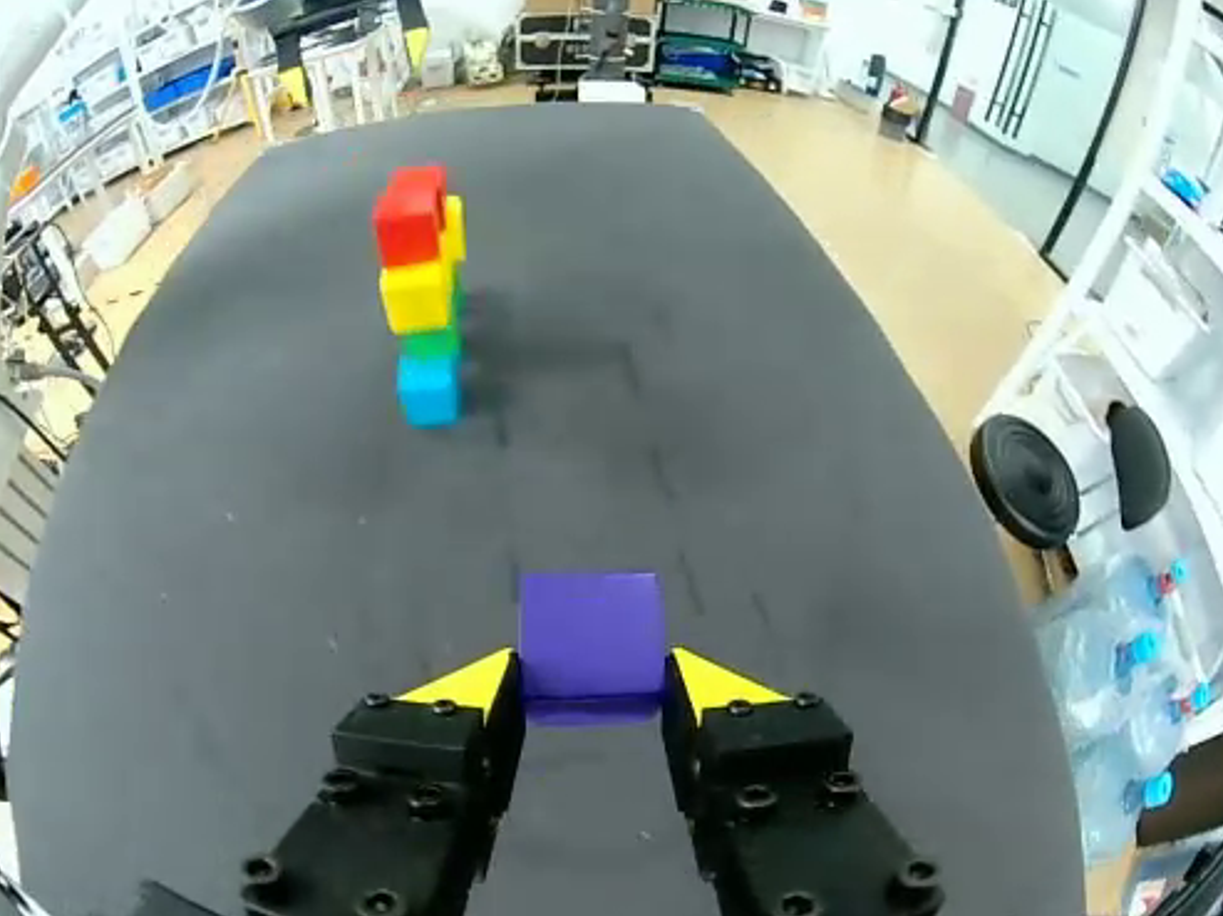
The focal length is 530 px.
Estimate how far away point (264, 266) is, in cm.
38.4
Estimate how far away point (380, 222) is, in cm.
21.1
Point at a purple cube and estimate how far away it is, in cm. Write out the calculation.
Pixel: (591, 631)
Edge pixels: (519, 647), (666, 647)
Span in pixels = 666 − 519 = 147 px
Real span ≈ 2.9 cm
Distance = focal length × real span ÷ span in pixels = 530 × 2.9 ÷ 147 = 10.5 cm
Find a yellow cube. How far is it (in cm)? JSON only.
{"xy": [415, 291], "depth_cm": 23.3}
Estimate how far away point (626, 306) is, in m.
0.362
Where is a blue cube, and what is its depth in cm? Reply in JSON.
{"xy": [427, 383], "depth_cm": 27.1}
